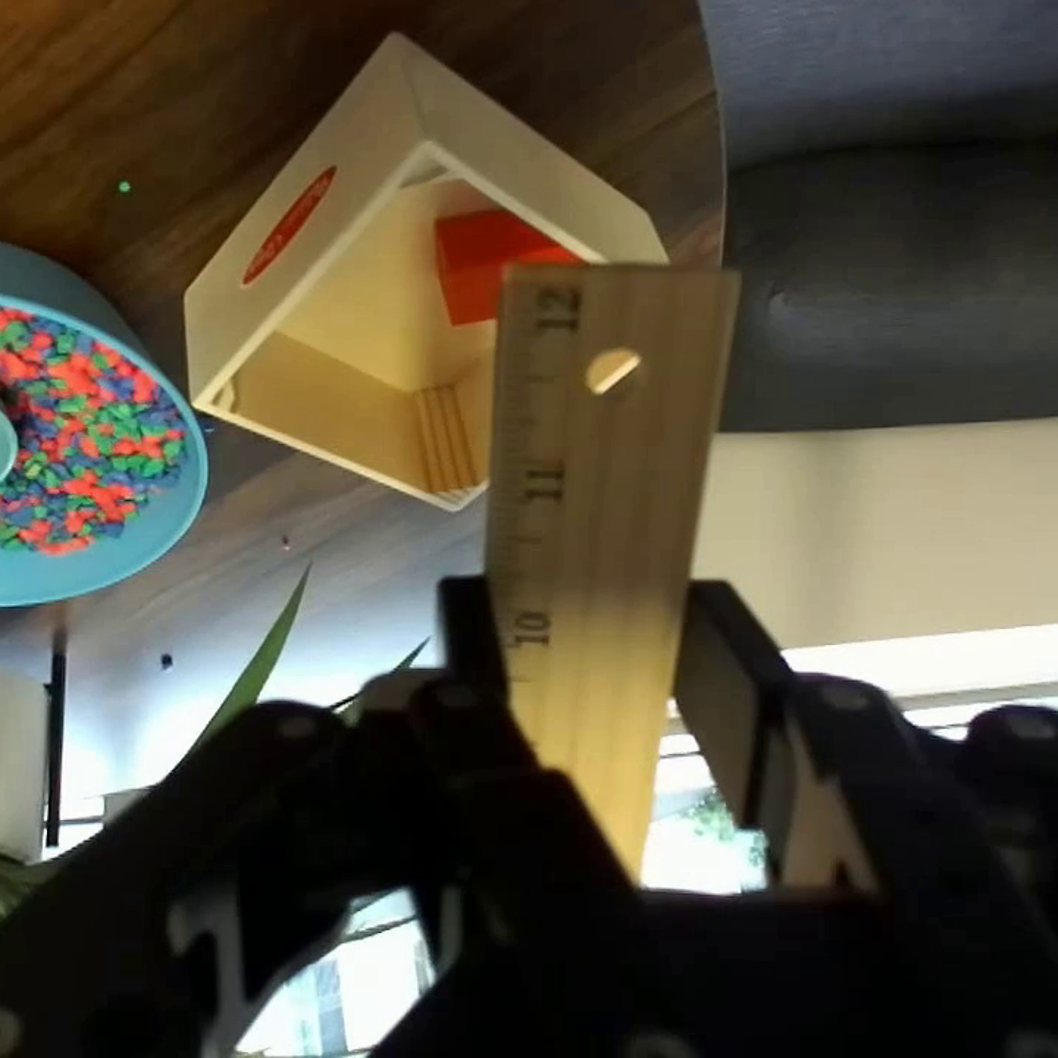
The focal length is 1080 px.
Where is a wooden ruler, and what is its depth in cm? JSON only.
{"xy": [613, 485], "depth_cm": 15.1}
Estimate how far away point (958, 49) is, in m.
1.104
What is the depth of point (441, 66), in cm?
35.9
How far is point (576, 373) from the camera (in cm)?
14.5
